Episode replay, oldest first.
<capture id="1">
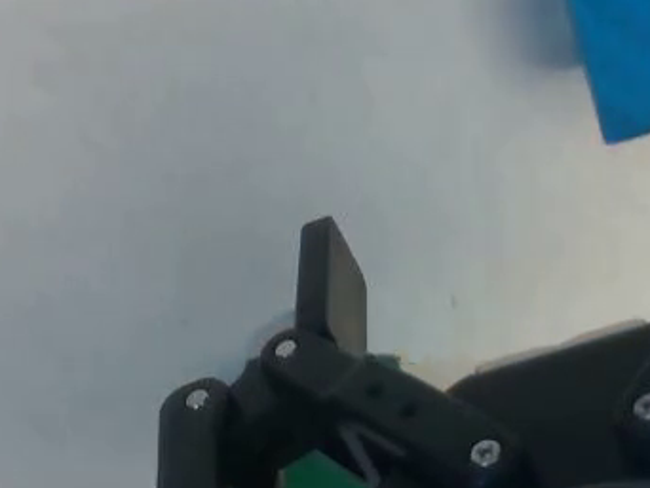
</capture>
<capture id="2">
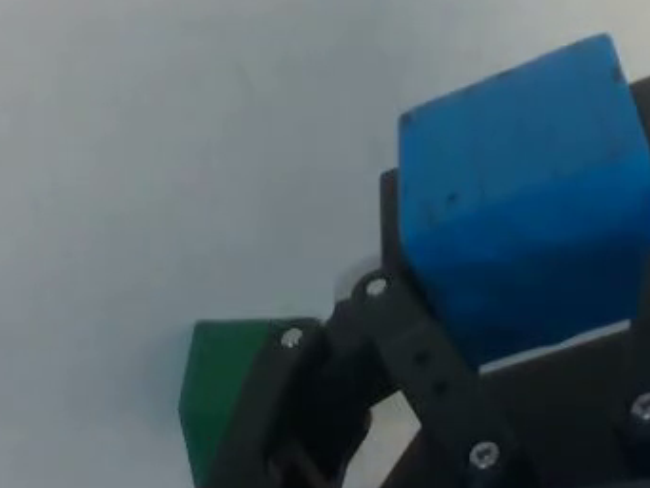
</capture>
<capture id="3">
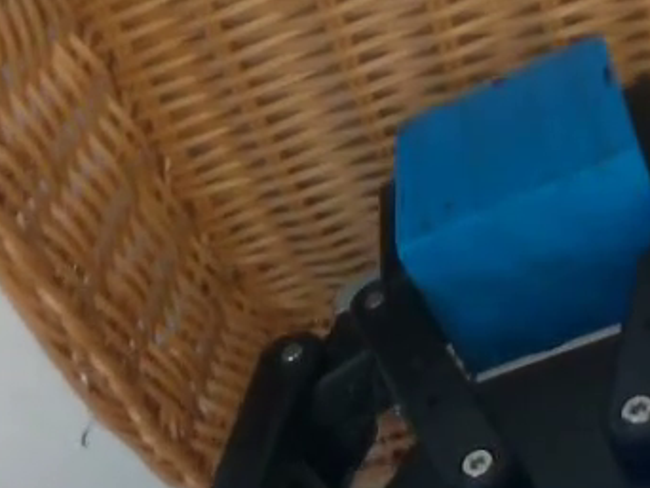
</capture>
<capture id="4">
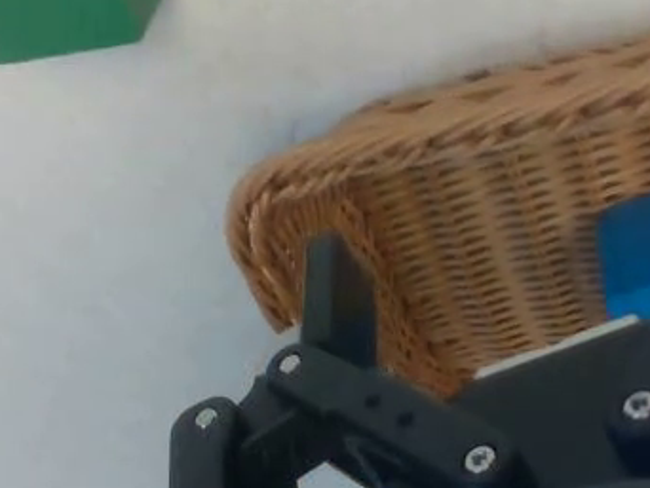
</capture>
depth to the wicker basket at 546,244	43.4 cm
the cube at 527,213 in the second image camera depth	17.8 cm
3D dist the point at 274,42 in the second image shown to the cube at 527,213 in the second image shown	21.4 cm
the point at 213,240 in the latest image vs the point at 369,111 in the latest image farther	The point at 213,240 in the latest image
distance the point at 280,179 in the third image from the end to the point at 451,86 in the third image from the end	6.9 cm
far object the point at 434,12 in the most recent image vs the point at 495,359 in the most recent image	The point at 495,359 in the most recent image
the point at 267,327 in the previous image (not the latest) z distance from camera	35.0 cm
